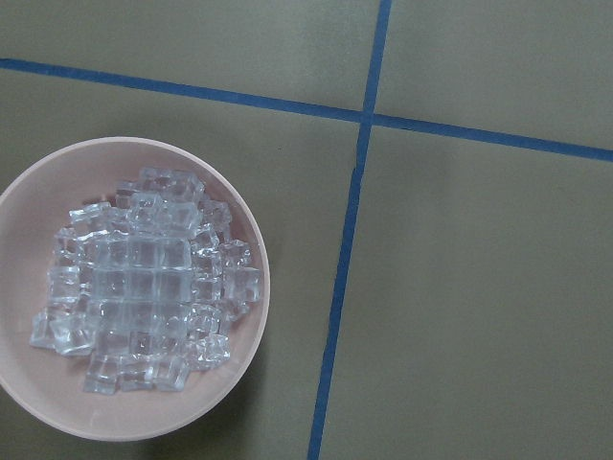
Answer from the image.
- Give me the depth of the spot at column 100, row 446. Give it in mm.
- Roughly 384 mm.
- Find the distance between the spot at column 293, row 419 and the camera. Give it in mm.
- Approximately 385 mm.
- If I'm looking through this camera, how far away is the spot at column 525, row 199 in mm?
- It's roughly 391 mm from the lens.
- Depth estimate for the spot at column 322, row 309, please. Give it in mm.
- Its depth is about 389 mm.
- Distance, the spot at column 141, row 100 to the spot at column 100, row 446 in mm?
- I get 306 mm.
